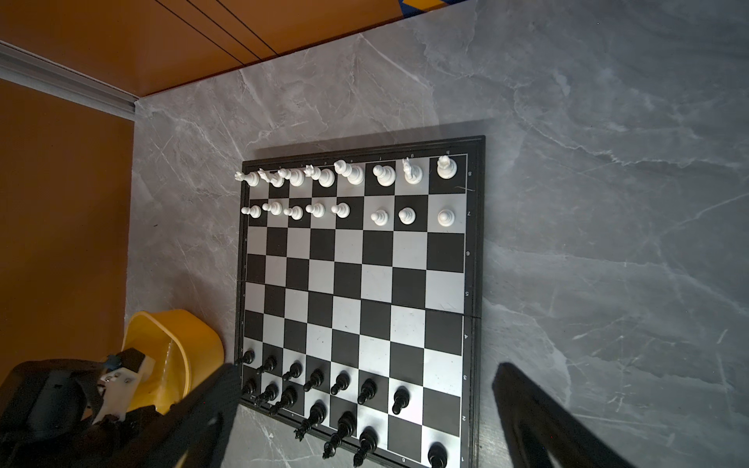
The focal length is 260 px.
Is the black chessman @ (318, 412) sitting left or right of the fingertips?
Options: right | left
left
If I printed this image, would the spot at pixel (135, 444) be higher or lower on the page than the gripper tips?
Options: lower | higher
lower
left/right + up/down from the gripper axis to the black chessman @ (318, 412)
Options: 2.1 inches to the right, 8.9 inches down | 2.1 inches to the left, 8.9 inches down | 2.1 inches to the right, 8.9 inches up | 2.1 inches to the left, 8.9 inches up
2.1 inches to the left, 8.9 inches down
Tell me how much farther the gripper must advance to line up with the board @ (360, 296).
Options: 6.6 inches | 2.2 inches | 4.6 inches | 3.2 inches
6.6 inches
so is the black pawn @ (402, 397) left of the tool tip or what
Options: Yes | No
No
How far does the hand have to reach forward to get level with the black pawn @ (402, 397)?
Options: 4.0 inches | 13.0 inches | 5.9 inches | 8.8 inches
4.0 inches
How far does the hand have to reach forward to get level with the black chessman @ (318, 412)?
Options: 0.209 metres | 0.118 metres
0.118 metres
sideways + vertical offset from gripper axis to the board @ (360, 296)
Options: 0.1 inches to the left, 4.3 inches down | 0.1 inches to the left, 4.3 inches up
0.1 inches to the left, 4.3 inches down
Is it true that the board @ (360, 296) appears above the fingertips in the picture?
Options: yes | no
yes
